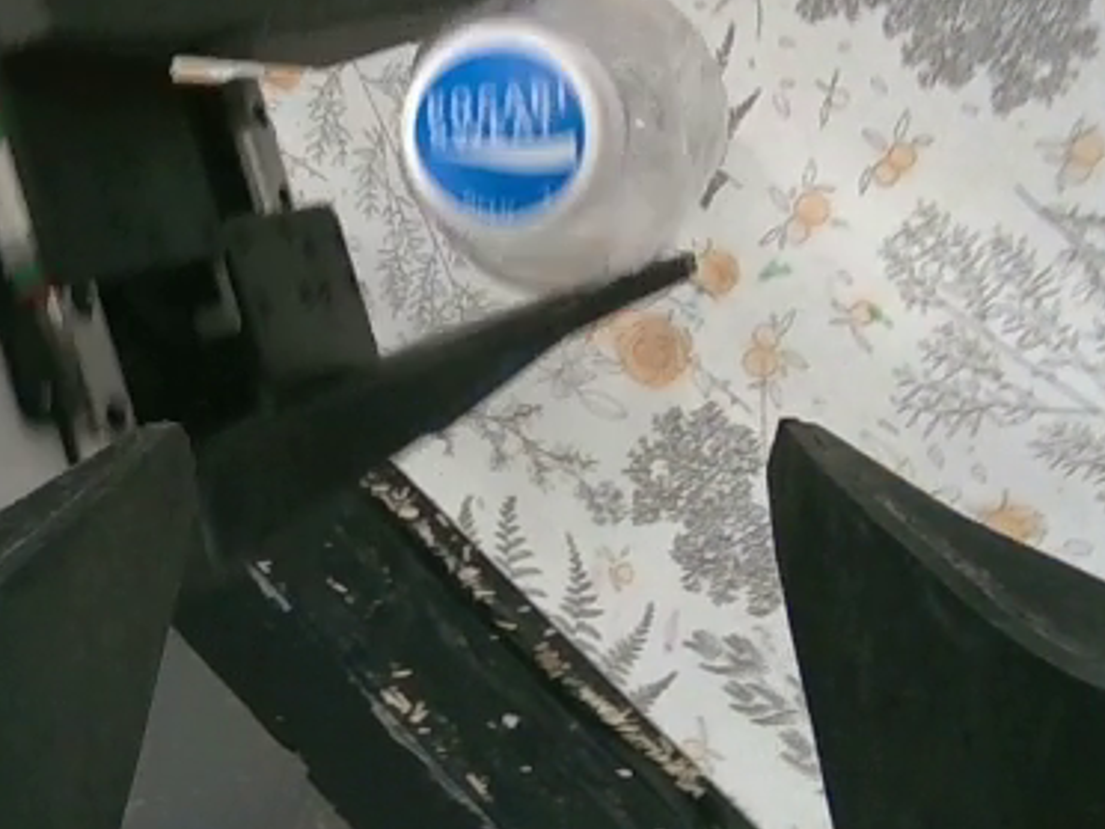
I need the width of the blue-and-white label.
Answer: 2.4 cm
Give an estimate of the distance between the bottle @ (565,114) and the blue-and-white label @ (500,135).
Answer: 1.0 cm
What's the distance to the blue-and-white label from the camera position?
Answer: 16.2 cm
